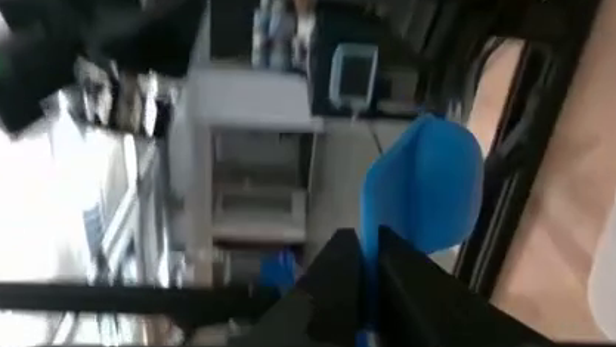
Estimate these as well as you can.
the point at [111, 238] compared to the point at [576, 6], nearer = point at [576, 6]
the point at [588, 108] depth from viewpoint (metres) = 0.4
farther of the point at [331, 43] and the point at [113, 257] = point at [113, 257]
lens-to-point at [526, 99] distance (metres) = 0.5
